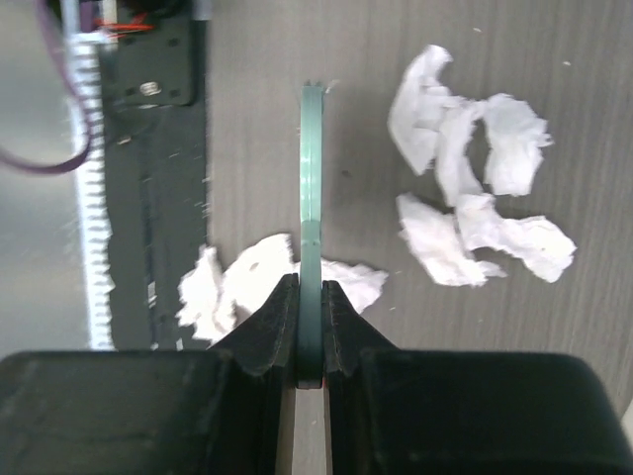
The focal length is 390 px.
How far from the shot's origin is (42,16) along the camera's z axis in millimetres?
330

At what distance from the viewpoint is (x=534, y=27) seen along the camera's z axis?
0.29 metres

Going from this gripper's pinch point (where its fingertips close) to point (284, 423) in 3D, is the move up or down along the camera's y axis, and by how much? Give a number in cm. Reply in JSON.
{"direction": "down", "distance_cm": 2.0}

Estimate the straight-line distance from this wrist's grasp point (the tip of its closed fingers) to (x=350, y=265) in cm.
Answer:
20.1

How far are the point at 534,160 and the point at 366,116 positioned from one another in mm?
139

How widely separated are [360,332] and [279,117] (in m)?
0.27

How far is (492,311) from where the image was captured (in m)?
0.34

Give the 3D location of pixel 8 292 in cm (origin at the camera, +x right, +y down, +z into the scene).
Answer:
(-32.0, 5.7, 39.6)

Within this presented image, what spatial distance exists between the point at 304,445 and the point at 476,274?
0.24 metres

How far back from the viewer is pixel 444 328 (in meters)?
0.35

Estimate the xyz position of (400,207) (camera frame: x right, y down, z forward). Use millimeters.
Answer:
(70, -25, 332)

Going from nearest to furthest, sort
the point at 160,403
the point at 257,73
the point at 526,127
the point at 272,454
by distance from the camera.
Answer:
the point at 160,403
the point at 272,454
the point at 526,127
the point at 257,73

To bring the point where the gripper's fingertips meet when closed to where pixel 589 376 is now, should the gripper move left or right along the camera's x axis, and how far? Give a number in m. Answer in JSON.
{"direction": "right", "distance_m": 0.027}

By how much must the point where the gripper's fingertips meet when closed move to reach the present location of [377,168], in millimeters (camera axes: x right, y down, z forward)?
(53, -76, 178)

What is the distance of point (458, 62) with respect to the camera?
0.30 meters

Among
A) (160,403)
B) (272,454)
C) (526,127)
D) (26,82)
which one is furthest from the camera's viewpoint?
(26,82)

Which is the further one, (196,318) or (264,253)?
(196,318)

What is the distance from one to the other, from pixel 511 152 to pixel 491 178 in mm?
25

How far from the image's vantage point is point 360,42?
0.31 meters

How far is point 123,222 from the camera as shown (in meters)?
0.36

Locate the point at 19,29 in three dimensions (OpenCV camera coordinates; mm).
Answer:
(-263, -183, 338)

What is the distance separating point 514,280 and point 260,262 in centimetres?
22.3

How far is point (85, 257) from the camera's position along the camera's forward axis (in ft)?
1.24

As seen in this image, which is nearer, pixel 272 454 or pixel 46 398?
pixel 46 398

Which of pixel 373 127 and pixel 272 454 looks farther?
pixel 373 127

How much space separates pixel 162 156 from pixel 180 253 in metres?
0.09

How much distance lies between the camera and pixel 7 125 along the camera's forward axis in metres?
0.36
